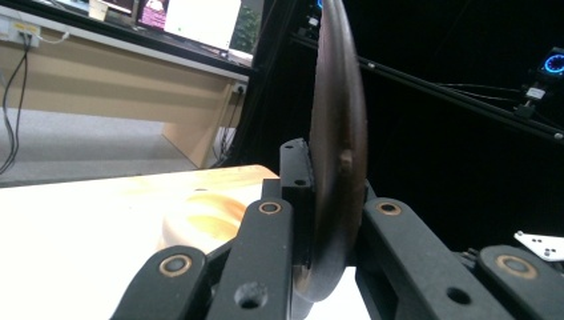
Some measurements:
In this picture, how far from the camera is point (59,123)?
Answer:
188.2 centimetres
In this picture, how far from the camera is point (89,224)?
Answer:
33.3 centimetres
In this picture, how far from the camera is point (361,118)?
Answer:
6.6 centimetres
In this picture, how far from the camera is point (494,50)?
Answer:
103.3 centimetres
In this picture, how far from the camera is point (109,282)?
Answer:
27.9 centimetres
In this picture, how far from the camera is point (299,183)?
Answer:
9.1 centimetres
